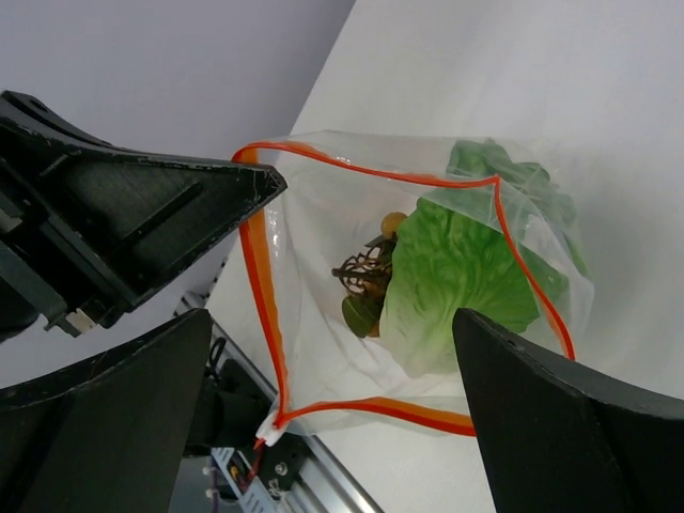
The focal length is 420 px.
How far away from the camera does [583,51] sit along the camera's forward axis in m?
0.377

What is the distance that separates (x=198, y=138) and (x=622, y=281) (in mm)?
599

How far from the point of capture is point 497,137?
16.15 inches

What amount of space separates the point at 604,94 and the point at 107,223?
0.388 m

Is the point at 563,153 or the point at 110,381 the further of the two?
the point at 563,153

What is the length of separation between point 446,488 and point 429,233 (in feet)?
0.721

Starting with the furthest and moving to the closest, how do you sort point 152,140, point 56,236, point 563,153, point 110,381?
point 152,140
point 563,153
point 56,236
point 110,381

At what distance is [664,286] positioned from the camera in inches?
11.24

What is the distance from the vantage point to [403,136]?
0.492m

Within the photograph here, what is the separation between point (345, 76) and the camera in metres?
0.613

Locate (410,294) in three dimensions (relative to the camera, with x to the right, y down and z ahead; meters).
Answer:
(0.048, 0.024, 0.294)

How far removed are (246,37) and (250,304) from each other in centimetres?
41.3

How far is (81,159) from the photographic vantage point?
0.541 feet

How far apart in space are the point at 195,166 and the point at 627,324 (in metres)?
0.301

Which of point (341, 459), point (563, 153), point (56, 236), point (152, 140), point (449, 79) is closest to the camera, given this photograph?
point (56, 236)

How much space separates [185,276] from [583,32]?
648mm

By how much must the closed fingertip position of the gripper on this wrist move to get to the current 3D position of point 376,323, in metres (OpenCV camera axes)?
(0.030, 0.028, 0.171)

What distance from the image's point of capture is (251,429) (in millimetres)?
491

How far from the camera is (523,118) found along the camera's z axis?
0.398 metres

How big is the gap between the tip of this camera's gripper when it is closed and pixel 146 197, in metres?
0.095

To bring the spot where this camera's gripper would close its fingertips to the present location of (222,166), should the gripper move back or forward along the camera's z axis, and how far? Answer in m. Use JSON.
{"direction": "forward", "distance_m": 0.030}

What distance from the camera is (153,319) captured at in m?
0.725

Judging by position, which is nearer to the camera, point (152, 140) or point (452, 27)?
point (452, 27)

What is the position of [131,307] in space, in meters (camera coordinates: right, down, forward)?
(-0.087, 0.020, 0.173)

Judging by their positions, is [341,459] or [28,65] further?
[28,65]

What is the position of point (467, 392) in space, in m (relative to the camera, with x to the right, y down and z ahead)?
(0.040, 0.043, 0.134)

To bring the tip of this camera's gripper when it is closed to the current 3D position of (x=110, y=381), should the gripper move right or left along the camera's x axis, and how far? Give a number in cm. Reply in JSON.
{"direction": "left", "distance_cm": 4.3}
